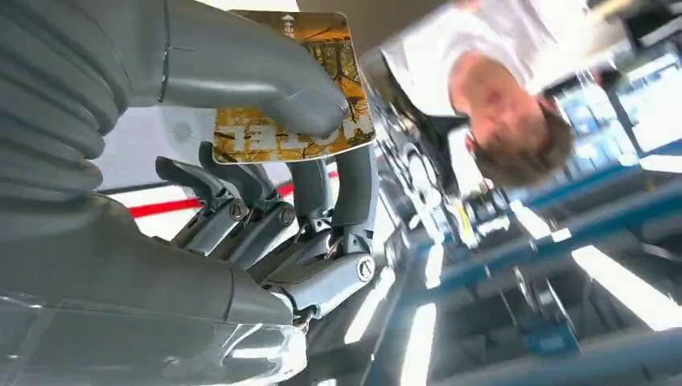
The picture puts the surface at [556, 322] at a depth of 6.3 feet.
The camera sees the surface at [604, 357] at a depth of 6.4 feet.
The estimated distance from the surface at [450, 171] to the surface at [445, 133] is 0.8 feet.
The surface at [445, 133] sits 6.8 feet from the camera.
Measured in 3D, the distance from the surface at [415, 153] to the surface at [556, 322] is 4.1 feet.
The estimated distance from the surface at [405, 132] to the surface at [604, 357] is 5.6 feet.
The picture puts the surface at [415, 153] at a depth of 6.9 feet.
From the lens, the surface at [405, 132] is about 7.0 feet away.
